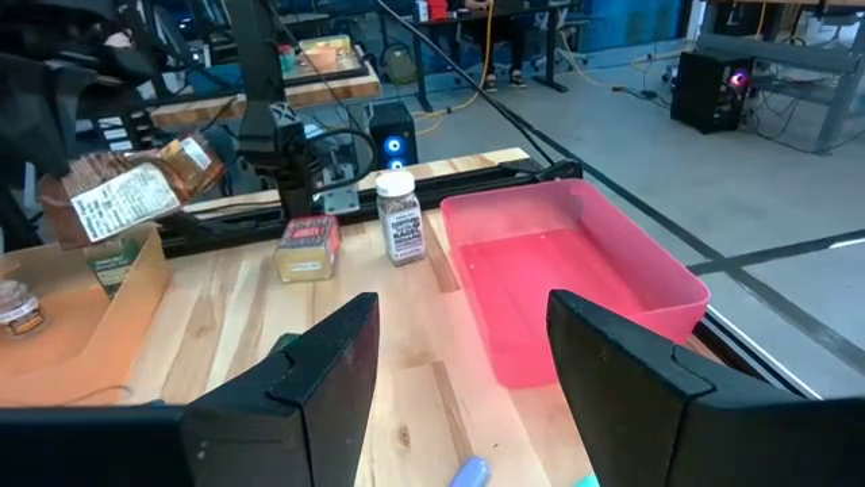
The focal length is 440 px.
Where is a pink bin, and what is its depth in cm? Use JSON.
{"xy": [542, 237], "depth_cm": 60.2}
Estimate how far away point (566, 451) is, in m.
0.334
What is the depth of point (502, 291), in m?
0.510
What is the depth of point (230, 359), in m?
0.446
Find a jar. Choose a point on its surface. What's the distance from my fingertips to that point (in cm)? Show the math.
Where the fingertips would meet: at (475, 320), depth ≈ 10.9 cm
Jar: at (400, 217), depth ≈ 52.3 cm
Forward = object depth − fingertip depth = 52.3 − 10.9 = 41.4 cm
Right of the fingertips ≈ -4.9 cm
Down from the fingertips ≈ -5.2 cm
Total distance = √(forward² + right² + down²) = √(41.4² + (-4.9)² + (-5.2)²) = 42.0 cm
